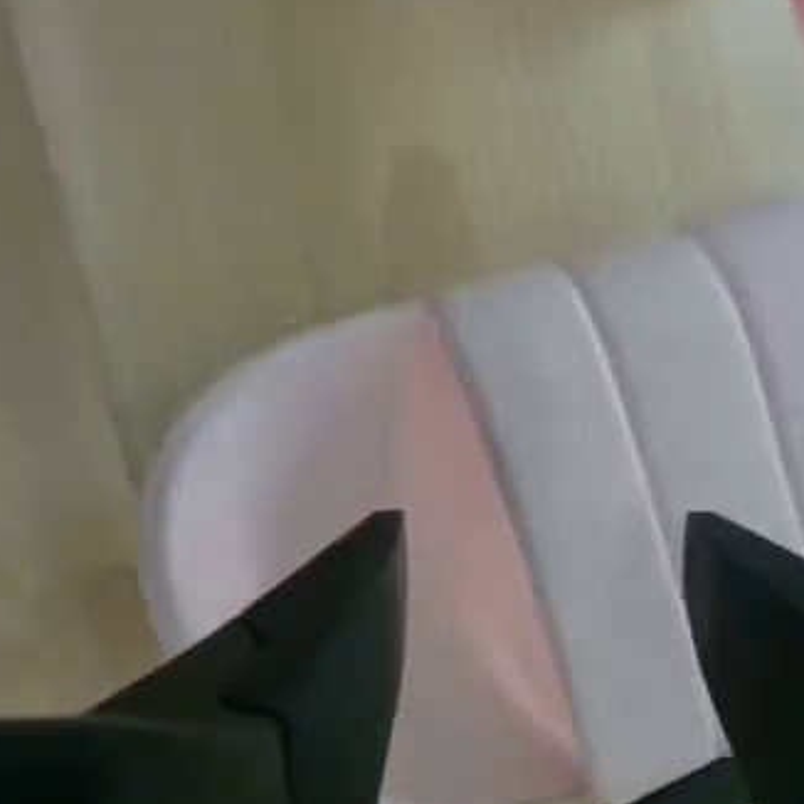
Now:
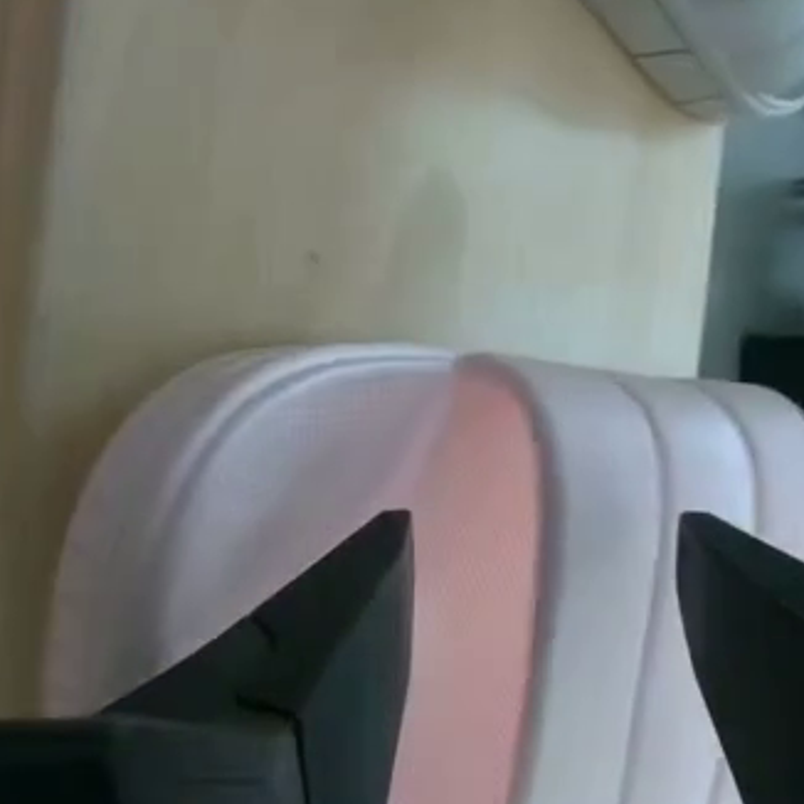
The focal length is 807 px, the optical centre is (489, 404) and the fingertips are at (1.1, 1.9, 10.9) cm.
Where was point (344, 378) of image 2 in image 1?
[305, 364]
